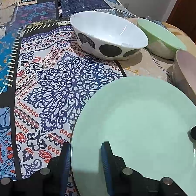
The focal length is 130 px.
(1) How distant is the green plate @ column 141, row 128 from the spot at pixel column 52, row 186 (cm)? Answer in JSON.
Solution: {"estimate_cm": 11.1}
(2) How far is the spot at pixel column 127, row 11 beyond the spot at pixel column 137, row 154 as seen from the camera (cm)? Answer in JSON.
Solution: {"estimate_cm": 36.9}
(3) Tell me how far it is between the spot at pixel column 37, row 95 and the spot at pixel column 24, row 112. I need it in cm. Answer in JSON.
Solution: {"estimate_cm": 2.9}
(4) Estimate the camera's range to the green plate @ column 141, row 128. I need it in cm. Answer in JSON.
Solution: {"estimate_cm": 14.2}
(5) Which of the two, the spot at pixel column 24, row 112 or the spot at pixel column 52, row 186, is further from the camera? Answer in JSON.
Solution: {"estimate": "spot at pixel column 24, row 112"}
